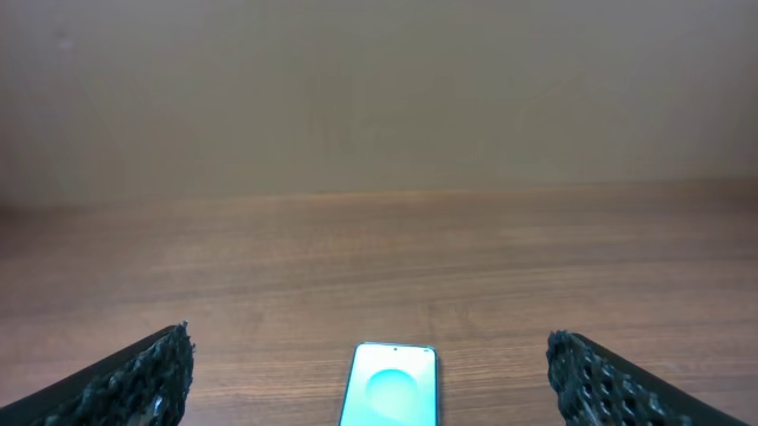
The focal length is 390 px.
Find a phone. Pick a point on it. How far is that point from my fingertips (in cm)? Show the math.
Where the fingertips would meet: pixel (375, 349), depth ~ 9.5 cm
Phone: pixel (393, 380), depth ~ 30.0 cm
Ahead = object depth - fingertip depth = 30.0 - 9.5 = 20.5 cm
Right of the fingertips ~ 1.2 cm
Down from the fingertips ~ 9.7 cm
Distance = sqrt(ahead**2 + right**2 + down**2) = sqrt(20.5**2 + 1.2**2 + 9.7**2) = 22.7 cm
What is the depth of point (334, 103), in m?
0.561
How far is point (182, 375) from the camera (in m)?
0.091
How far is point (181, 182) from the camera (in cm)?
59.7
